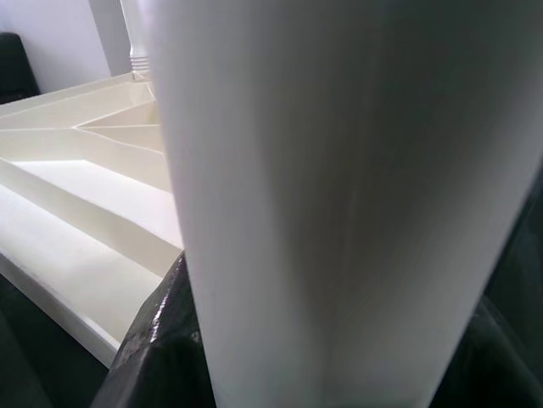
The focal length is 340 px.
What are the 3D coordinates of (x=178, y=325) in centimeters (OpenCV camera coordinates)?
(-1.6, 2.2, 5.9)

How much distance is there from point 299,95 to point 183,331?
0.043 metres

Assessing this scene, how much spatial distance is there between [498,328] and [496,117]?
0.126 feet

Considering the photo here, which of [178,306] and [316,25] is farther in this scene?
[178,306]

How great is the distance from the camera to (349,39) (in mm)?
41

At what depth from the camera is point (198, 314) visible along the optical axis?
0.062 meters

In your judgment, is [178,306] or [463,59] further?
[178,306]

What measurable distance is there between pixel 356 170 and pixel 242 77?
2.0 centimetres

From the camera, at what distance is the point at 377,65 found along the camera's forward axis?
0.042 meters

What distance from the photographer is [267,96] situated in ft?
0.152

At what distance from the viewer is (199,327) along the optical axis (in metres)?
0.062

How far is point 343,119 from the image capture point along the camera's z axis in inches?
1.75

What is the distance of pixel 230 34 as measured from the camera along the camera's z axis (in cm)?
4.5

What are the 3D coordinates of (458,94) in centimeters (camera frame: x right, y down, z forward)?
(2.4, -1.3, 4.3)

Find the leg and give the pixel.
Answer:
(323, 204)

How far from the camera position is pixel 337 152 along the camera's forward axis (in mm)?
46
